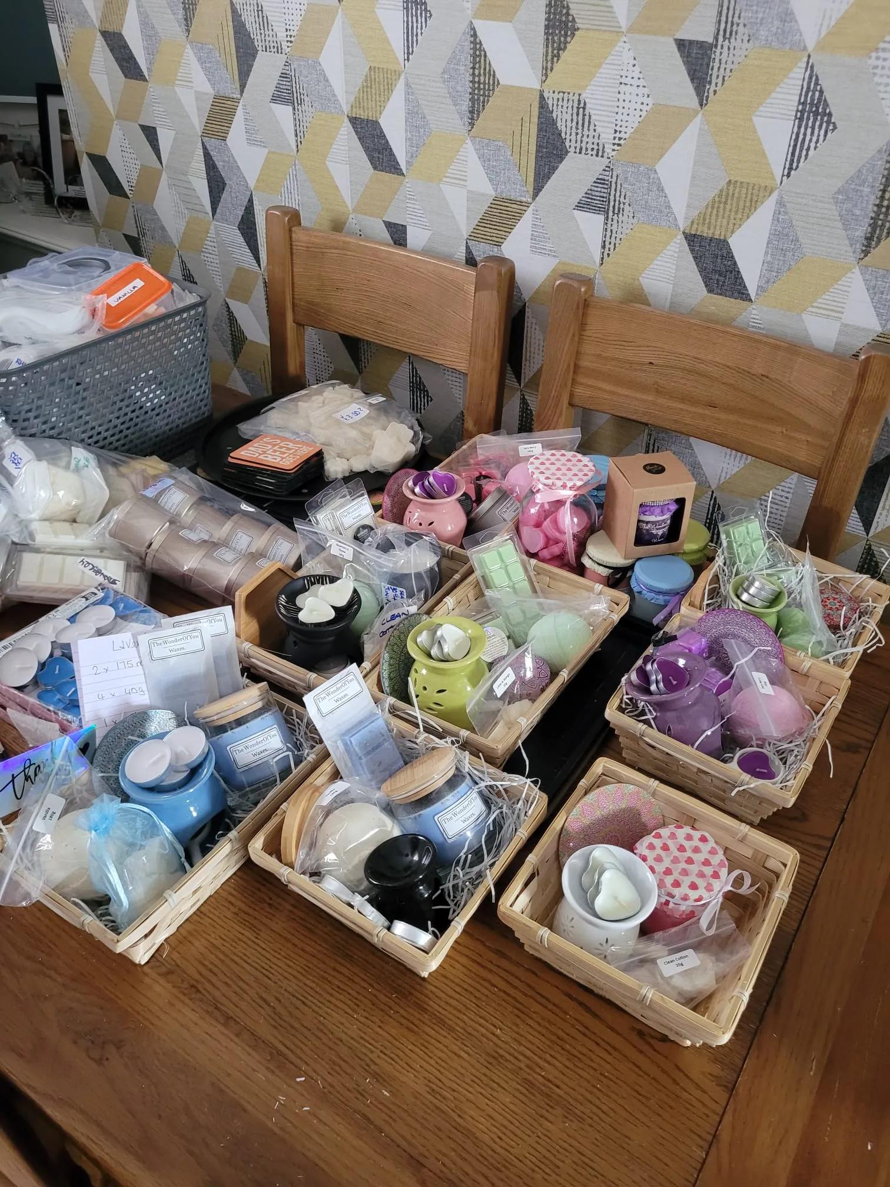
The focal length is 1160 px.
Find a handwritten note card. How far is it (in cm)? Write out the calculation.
Position in the image: (109, 679)
Edge pixels: (103, 735), (106, 635)
Apparent size = √((106 − 103)² + (735 − 635)²) = 100 px
Physical size ≈ 8.8 cm
Depth = focal length × physical size / apparent size = 1160 × 8.8 / 100 = 102.1 cm
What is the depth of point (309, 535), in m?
1.21
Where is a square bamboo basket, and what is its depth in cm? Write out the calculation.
Position in the image: (196, 877)
Edge pixels: (106, 946), (326, 752)
Apparent size = √((326 − 106)² + (946 − 752)²) = 293 px
Physical size ≈ 22.8 cm
Depth = focal length × physical size / apparent size = 1160 × 22.8 / 293 = 90.3 cm
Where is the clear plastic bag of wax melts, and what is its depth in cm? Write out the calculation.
Position in the image: (343, 427)
Edge pixels: (239, 425), (421, 441)
Apparent size = √((421 − 239)² + (441 − 425)²) = 183 px
Physical size ≈ 22.6 cm
Depth = focal length × physical size / apparent size = 1160 × 22.6 / 183 = 143.3 cm
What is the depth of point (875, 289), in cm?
117.3
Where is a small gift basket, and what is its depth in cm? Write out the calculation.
Position in the image: (397, 829)
Edge pixels: (306, 705), (477, 905)
Apparent size = √((477 − 306)² + (905 − 705)²) = 263 px
Physical size ≈ 20.8 cm
Depth = focal length × physical size / apparent size = 1160 × 20.8 / 263 = 91.7 cm
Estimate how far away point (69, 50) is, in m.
1.76
